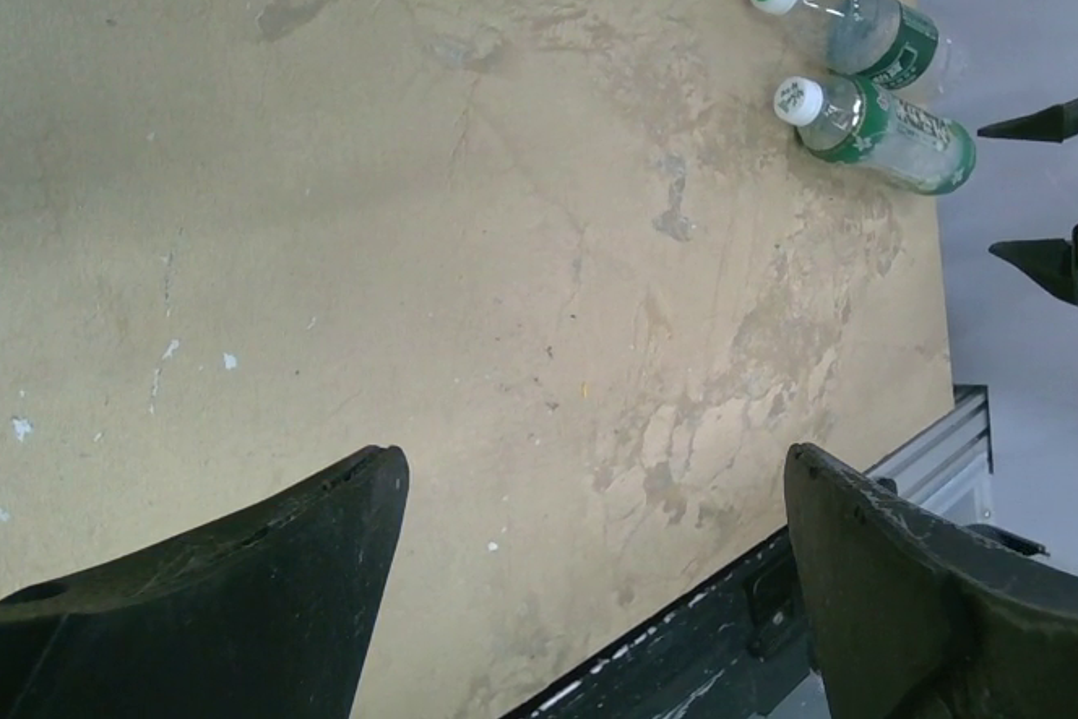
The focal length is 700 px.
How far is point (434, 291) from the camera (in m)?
0.354
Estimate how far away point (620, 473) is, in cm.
43.8
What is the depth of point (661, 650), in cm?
46.1
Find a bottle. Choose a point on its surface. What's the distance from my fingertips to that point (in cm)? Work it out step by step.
Where the fingertips would meet: pixel (593, 456), depth ≈ 14.8 cm
Bottle: pixel (859, 125), depth ≈ 49.0 cm
Ahead = object depth - fingertip depth = 49.0 - 14.8 = 34.2 cm
Right of the fingertips ≈ 17.0 cm
Down from the fingertips ≈ -17.7 cm
Total distance = √(ahead² + right² + down²) = √(34.2² + 17.0² + (-17.7)²) = 42.1 cm
